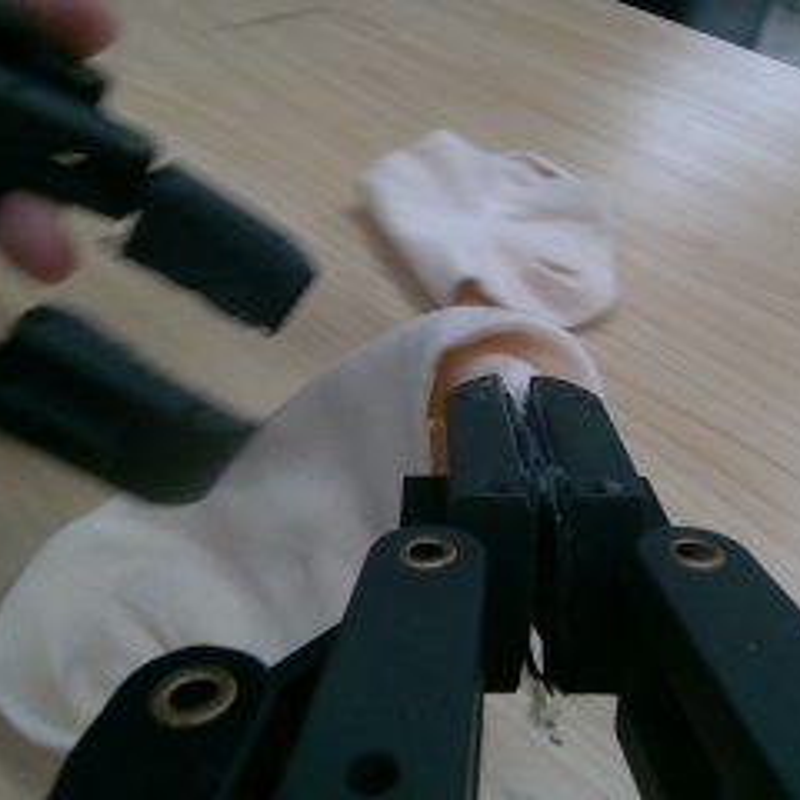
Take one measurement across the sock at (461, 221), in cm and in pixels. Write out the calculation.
Physical span ≈ 9.0 cm
Endpoints: (371, 206), (611, 246)
Apparent span = √((611 − 371)² + (246 − 206)²) = 243 px
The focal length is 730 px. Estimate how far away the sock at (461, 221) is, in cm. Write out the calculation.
Distance = focal length × physical span ÷ apparent span = 730 × 9.0 ÷ 243 = 27.0 cm
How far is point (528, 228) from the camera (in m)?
0.27
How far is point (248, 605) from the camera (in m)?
0.16
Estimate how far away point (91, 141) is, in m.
0.15
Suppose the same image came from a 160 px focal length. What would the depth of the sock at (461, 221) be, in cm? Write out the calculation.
Distance = focal length × physical span ÷ apparent span = 160 × 9.0 ÷ 243 = 5.9 cm
